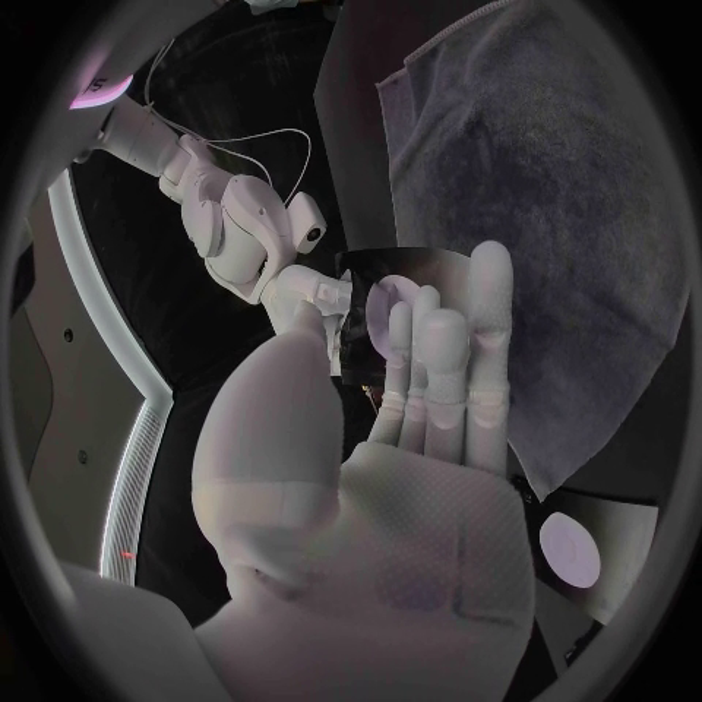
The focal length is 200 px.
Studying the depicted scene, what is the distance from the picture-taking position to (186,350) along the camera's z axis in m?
1.136

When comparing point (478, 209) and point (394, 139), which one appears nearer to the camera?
point (478, 209)

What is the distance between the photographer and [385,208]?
29.6 cm

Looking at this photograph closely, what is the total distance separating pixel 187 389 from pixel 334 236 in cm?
143.6

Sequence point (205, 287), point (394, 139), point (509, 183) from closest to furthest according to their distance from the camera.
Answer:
1. point (509, 183)
2. point (394, 139)
3. point (205, 287)

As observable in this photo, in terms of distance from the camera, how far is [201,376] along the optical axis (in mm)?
1260

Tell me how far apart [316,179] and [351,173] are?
64.1 cm

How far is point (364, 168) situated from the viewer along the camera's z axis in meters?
0.308

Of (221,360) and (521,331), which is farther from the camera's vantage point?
(221,360)

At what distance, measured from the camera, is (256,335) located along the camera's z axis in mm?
1261

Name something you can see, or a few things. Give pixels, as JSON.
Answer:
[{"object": "packet", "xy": [385, 307]}]

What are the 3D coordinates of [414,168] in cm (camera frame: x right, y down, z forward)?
(6.9, -16.7, 18.4)

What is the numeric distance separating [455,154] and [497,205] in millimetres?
54

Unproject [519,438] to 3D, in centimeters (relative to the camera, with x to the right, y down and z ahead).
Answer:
(16.8, 7.0, 15.2)

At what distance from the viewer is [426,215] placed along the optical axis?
0.203 m

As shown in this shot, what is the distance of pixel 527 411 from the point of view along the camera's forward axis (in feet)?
0.453

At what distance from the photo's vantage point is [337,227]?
1.017 meters
